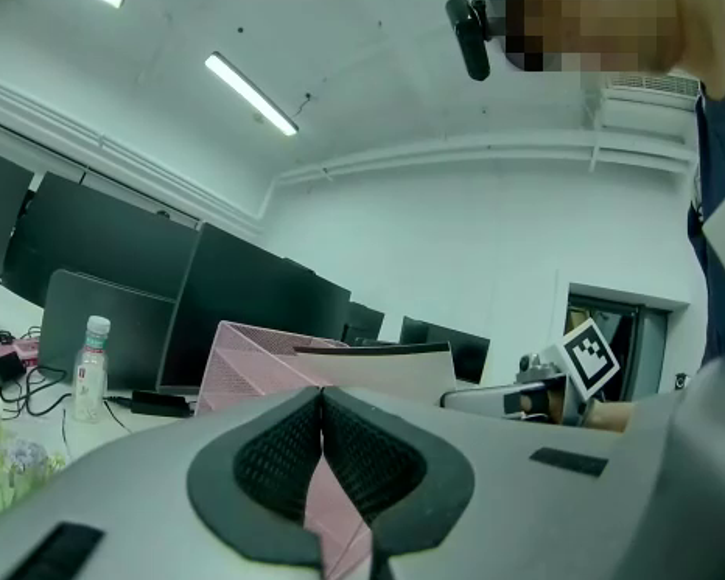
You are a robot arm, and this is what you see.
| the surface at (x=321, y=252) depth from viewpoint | 2.98 metres |
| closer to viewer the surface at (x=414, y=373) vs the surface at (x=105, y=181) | the surface at (x=414, y=373) |
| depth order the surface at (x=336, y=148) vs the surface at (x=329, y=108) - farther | the surface at (x=336, y=148) |
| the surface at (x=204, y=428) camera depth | 0.06 metres |
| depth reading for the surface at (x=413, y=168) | 2.71 metres |
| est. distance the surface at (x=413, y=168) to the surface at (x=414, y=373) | 2.98 metres |
